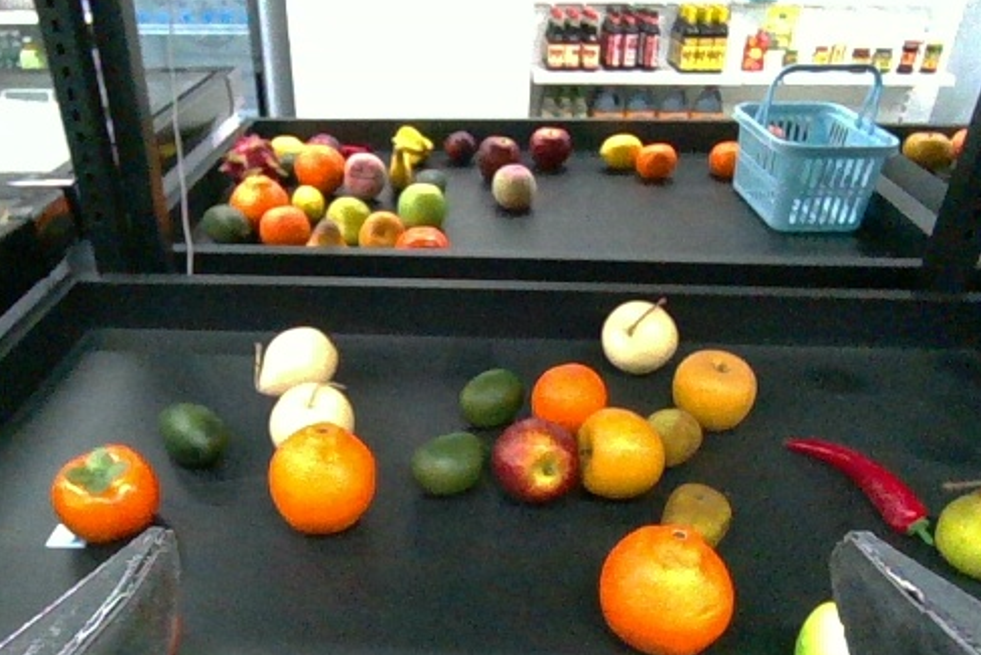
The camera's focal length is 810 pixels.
If this photo were printed on thin paper and viewed from the front, which side would the orange at (665, 591) be on, right or left?
Answer:
right
If this photo were mirrored horizontally, would the persimmon appear to the left or right of the orange at (665, 591)?
Answer:
right
In photo terms, if a rope tied to the red chilli is pulled leftwards, does the red chilli move toward the centre or away from the centre?
Answer:
toward the centre
From the camera's viewpoint, would 'go left of the red chilli' be a good hint for finding the persimmon?
Answer:
yes
